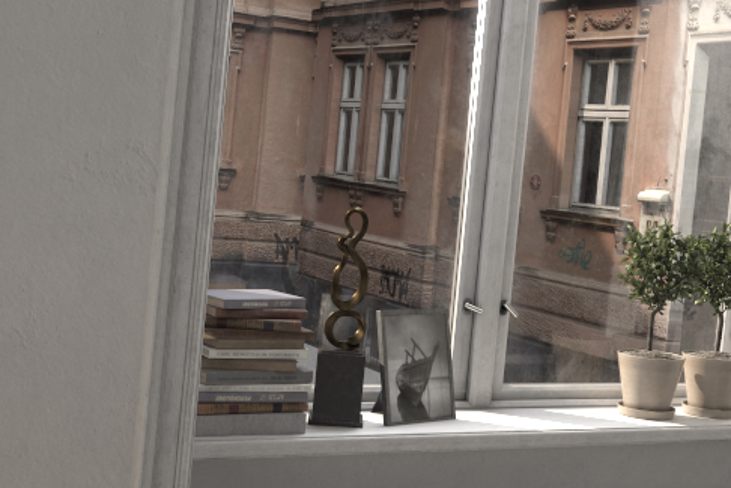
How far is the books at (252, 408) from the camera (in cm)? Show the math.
Endpoints: (196, 409), (308, 408)
Real size ≈ 24.0 cm
Apparent size = √((308 − 196)² + (409 − 408)²) = 112 px
Focal length ≈ 1330 px
Depth = focal length × real size ÷ apparent size = 1330 × 24.0 ÷ 112 = 285.0 cm
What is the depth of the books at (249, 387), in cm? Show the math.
Endpoints: (198, 387), (313, 387)
Real size ≈ 24.9 cm
Apparent size = 313 − 198 = 115 px
Depth = focal length × real size ÷ apparent size = 1330 × 24.9 ÷ 115 = 288.0 cm
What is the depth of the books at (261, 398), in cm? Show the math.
Endpoints: (198, 397), (310, 397)
Real size ≈ 24.1 cm
Apparent size = 310 − 198 = 112 px
Depth = focal length × real size ÷ apparent size = 1330 × 24.1 ÷ 112 = 286.2 cm
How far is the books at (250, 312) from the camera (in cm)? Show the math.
Endpoints: (205, 310), (306, 315)
Real size ≈ 21.9 cm
Apparent size = √((306 − 205)² + (315 − 310)²) = 101 px
Depth = focal length × real size ÷ apparent size = 1330 × 21.9 ÷ 101 = 288.4 cm
